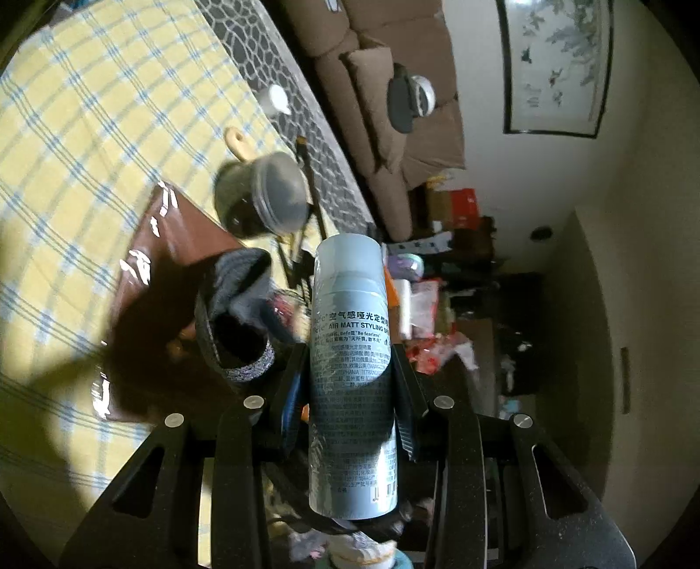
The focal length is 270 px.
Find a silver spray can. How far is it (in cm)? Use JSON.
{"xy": [351, 419], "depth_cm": 8.9}
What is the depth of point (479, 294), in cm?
329.5
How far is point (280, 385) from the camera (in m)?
0.088
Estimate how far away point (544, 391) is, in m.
3.006
